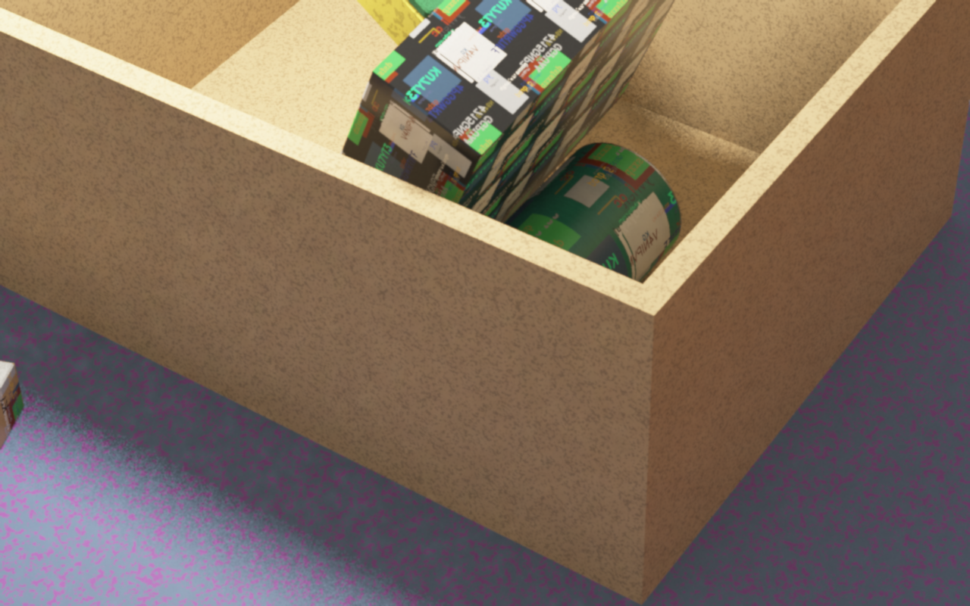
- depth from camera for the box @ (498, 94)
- 91.4 centimeters.
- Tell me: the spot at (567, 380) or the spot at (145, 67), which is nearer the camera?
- The spot at (567, 380).
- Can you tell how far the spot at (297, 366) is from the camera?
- 101.6 centimeters.
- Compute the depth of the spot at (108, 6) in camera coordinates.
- 114.5 centimeters.
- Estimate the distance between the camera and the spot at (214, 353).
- 105.0 centimeters.
